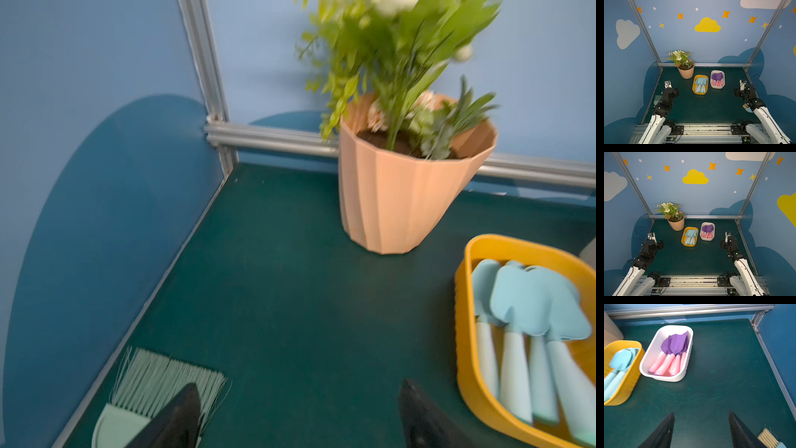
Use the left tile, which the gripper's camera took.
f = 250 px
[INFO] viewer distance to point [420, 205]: 31.6 cm.
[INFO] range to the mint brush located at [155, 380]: 28.8 cm.
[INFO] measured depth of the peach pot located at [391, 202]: 32.1 cm.
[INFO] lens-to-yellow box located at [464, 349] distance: 27.2 cm.
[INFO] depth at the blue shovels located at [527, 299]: 31.3 cm.
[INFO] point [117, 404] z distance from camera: 27.3 cm.
